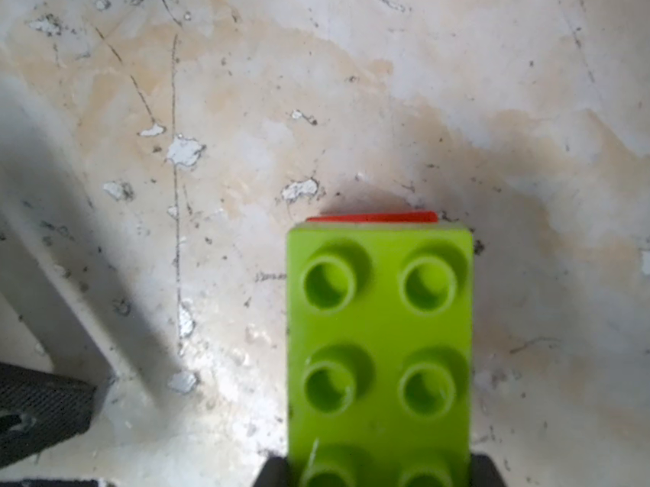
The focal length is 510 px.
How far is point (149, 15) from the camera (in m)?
0.126
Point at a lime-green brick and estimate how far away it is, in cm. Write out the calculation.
Pixel: (378, 285)
Edges: (289, 422), (468, 422)
Span in pixels = 468 − 289 = 179 px
Physical span ≈ 2.8 cm
Distance from the camera = focal length × physical span ÷ span in pixels = 510 × 2.8 ÷ 179 = 8.0 cm
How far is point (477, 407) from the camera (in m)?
0.125
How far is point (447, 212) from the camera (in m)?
0.124
